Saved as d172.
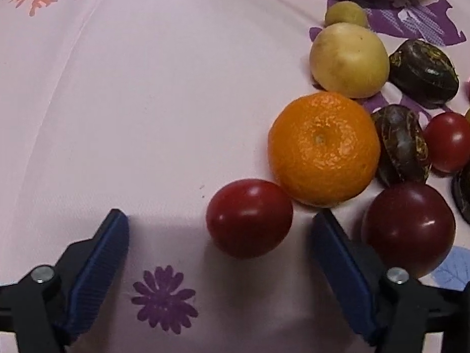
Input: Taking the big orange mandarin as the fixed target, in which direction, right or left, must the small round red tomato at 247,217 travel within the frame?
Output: Right.
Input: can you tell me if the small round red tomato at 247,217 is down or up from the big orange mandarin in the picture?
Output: Down.
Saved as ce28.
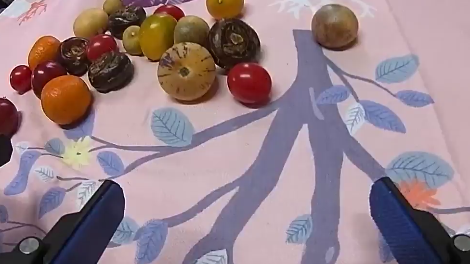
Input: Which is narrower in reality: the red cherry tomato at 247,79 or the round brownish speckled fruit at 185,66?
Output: The red cherry tomato.
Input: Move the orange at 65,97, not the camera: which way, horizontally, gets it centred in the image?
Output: Right.
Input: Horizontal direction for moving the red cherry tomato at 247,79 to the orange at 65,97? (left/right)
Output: Left.
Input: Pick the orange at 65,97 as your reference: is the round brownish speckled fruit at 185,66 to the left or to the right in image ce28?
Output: Right.
